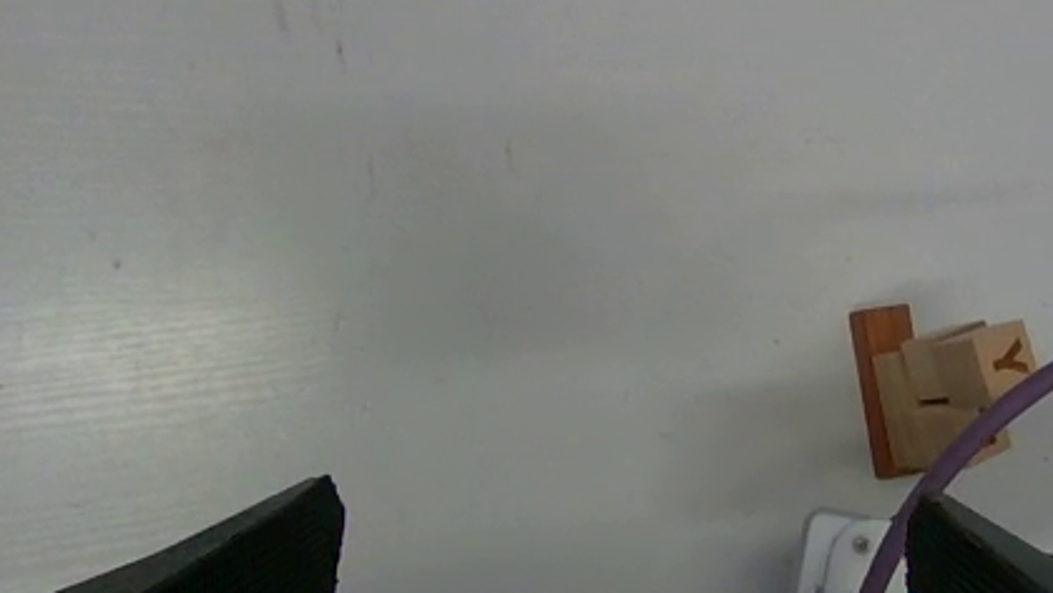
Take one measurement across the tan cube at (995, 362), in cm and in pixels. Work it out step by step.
True size ≈ 4.0 cm
Opposite edges: (943, 381), (1031, 351)
Size in the image = √((1031 - 943)² + (381 - 351)²) = 93 px
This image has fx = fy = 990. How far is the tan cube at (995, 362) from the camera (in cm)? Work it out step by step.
Distance from the camera = focal length × true size / size in the image = 990 × 4.0 / 93 = 42.6 cm
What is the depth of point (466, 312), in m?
0.453
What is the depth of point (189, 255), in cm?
41.3
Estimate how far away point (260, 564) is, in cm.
11.9
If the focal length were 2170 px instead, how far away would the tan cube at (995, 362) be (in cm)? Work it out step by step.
Distance from the camera = focal length × true size / size in the image = 2170 × 4.0 / 93 = 93.3 cm
